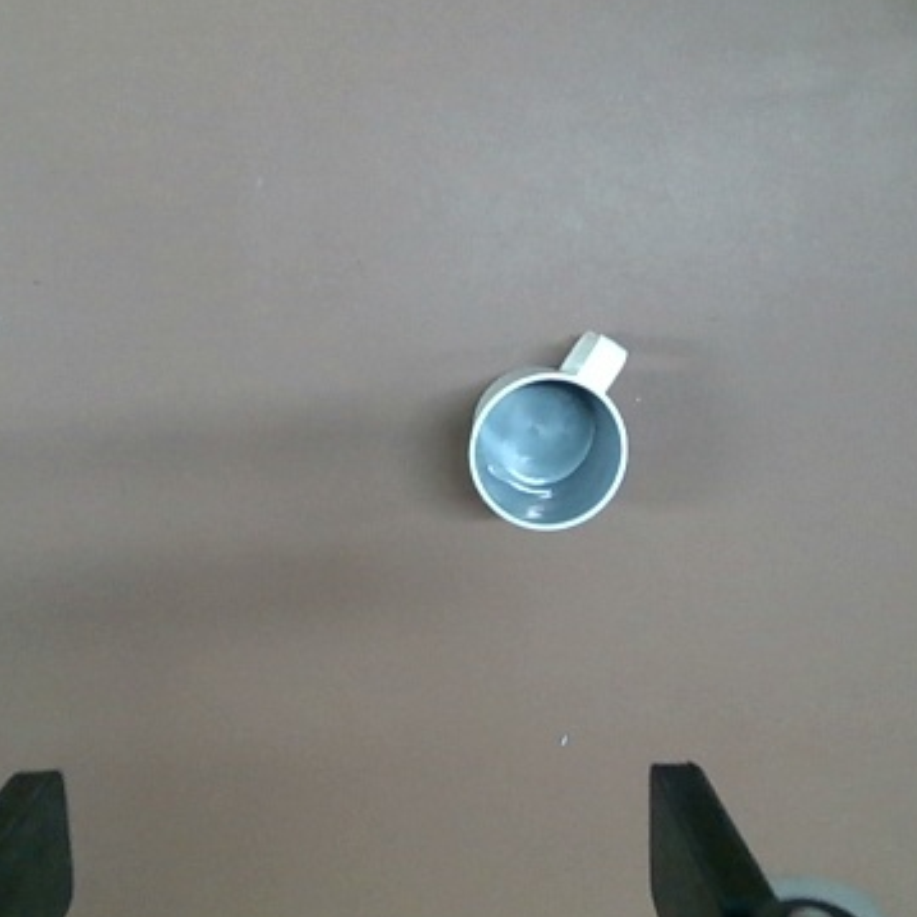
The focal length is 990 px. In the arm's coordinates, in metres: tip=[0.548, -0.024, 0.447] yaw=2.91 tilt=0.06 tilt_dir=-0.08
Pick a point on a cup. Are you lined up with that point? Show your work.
Cup: pixel (550, 430)
Going straight down, the gripper lands at: (449, 425)
Offset right in the picture ≈ 0.062 m
Offset up in the picture ≈ -0.001 m
Picture right, in the arm's axes = (cos(yaw), sin(yaw)) = (cos(2.91), sin(2.91)) = (-0.973, 0.230)
Picture up, in the arm's axes = (-sin(yaw), cos(yaw)) = (-0.230, -0.973)
Move = offset right · picture right + offset up · picture up = 0.062 · (-0.973, 0.230) + (-0.001) · (-0.230, -0.973) = (-0.060, 0.015) m
New position = tip + move = (0.548, -0.024) + (-0.060, 0.015) = (0.488, -0.009) m
Distance to move = √((-0.060)² + 0.015²) = 0.062 m
Lined up (within 0.02 m)? 0.062 ≥ 0.02, so no
